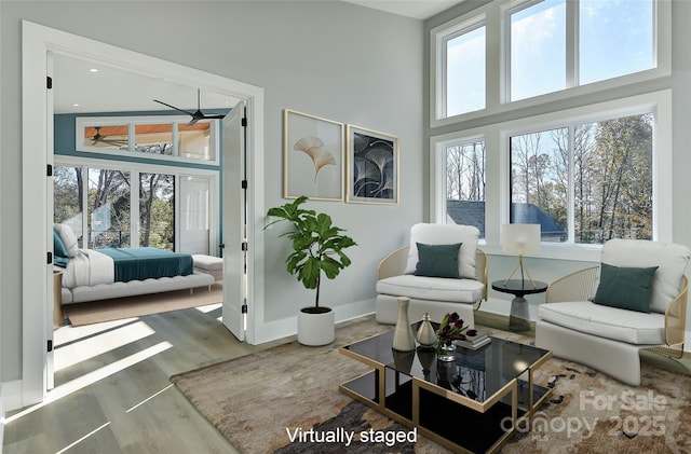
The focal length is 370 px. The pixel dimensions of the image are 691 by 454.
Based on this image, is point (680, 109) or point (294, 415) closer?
point (294, 415)

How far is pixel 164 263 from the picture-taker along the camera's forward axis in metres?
5.33

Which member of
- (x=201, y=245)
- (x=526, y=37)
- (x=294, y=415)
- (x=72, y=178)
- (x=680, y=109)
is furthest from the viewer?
(x=201, y=245)

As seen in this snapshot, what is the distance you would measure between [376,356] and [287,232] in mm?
1784

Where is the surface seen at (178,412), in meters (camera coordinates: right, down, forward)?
(-1.00, 1.12, 2.20)

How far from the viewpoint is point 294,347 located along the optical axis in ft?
10.7

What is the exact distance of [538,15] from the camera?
13.7 feet

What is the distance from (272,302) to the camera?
3.54 m

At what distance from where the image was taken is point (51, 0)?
236cm

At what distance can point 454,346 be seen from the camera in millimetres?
2240

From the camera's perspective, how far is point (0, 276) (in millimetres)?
2209

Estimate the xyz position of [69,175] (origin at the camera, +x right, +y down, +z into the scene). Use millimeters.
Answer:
(-5243, -985, 6945)

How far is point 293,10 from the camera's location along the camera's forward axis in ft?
11.9

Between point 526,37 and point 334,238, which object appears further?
point 526,37

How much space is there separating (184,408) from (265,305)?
1308 mm

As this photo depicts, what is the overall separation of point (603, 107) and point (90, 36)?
4.43 meters

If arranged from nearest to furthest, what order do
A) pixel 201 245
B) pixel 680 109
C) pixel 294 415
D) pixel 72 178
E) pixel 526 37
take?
pixel 294 415
pixel 680 109
pixel 526 37
pixel 72 178
pixel 201 245

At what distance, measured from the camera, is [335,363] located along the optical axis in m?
2.88

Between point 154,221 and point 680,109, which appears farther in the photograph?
point 154,221

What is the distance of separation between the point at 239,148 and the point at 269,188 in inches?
19.2

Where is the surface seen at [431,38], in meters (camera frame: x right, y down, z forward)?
(1.19, -2.61, 5.05)

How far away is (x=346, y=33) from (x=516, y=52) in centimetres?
205

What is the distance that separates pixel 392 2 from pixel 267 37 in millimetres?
1924
